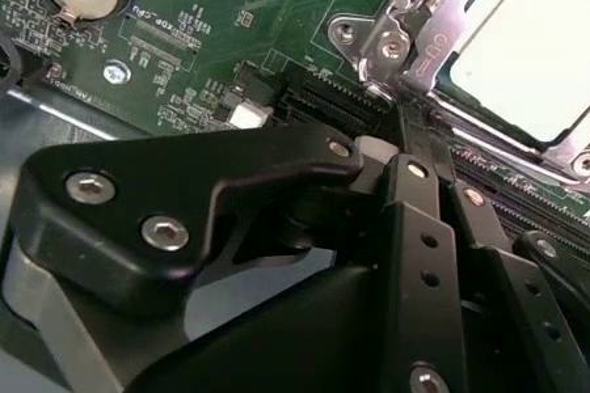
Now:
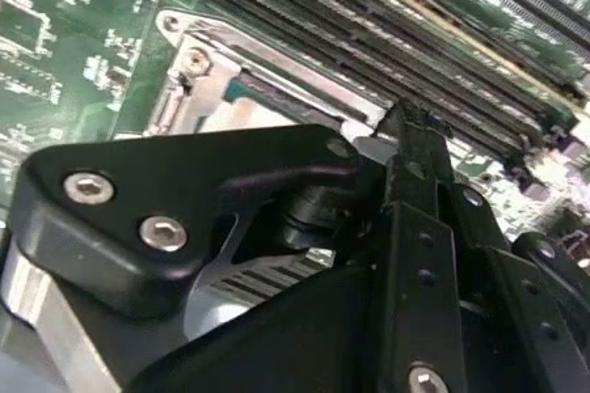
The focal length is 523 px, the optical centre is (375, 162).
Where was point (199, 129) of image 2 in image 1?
[472, 2]
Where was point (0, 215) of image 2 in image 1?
hidden
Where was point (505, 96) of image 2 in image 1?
out of view
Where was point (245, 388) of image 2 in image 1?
on the gripper
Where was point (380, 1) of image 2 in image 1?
out of view
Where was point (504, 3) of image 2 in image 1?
out of view
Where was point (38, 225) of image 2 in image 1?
on the gripper
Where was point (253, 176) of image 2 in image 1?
on the gripper
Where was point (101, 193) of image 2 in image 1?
on the gripper
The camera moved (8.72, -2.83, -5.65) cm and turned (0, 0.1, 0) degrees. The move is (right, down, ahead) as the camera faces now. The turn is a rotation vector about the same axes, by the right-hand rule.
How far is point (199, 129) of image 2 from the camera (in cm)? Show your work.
Match in image 1: (472, 2)
Lens distortion: small
With the camera's turn undone = (472, 2) rotated by (0, -0.1, 0) degrees = (471, 2)
Parallax in x = 471 - 199 = 272 px
Pixels from centre = 471 - 375 = 96 px
Depth = (focal length * move right - pixels from centre * move ahead) / parallax = (523 * 8.72 - 96 * (-5.65)) / 272 = (4560.56 - (-542.4)) / 272 = 5102.96 / 272 = 18.8 cm
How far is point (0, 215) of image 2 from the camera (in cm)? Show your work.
Match in image 1: hidden, so can't triangulate
Depth ≈ 22.0 cm
